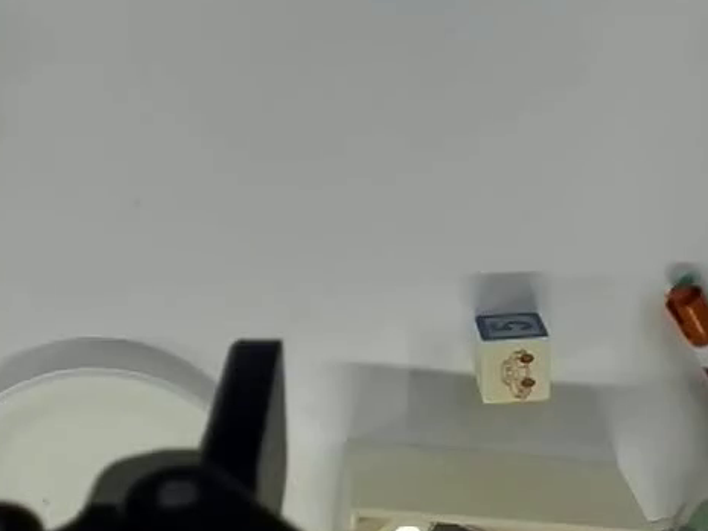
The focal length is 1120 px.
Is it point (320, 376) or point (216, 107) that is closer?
point (216, 107)

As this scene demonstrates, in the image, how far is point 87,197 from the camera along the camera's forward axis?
0.491m

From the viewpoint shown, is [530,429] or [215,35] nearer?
[215,35]

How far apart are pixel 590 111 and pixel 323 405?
182mm

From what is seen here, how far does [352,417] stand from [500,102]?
0.162m

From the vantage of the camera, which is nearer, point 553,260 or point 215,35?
point 215,35

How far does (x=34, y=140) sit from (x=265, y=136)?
0.099 meters

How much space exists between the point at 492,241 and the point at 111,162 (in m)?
0.171

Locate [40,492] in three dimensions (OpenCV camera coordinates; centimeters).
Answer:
(-14.7, 10.7, 53.3)

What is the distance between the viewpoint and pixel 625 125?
1.591 ft

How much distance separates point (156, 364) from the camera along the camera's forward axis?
1.690 ft

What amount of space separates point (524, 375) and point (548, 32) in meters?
0.149

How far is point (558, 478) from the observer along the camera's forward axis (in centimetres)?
51.6

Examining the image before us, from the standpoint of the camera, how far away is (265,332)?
0.513 metres

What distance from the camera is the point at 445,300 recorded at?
1.670 ft

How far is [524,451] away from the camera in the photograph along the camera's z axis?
1.751 ft

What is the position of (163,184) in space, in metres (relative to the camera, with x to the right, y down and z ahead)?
(-0.083, -0.036, 0.490)

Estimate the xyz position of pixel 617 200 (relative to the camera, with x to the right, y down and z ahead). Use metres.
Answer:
(0.118, -0.029, 0.495)

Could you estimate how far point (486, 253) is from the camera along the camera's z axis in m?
0.502

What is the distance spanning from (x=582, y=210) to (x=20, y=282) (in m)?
0.253

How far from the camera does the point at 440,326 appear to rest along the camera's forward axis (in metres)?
0.513
